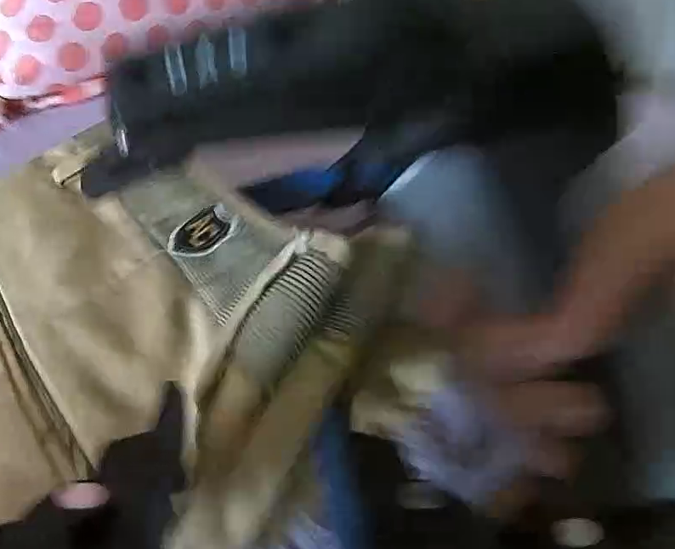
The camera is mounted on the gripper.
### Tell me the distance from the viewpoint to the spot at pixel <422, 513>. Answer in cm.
7.9

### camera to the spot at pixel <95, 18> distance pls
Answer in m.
0.413

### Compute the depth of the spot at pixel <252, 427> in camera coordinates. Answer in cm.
15.2

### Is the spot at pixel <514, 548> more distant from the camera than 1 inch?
Yes

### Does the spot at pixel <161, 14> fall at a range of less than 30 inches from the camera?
Yes

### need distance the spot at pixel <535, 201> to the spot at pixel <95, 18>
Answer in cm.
45.0

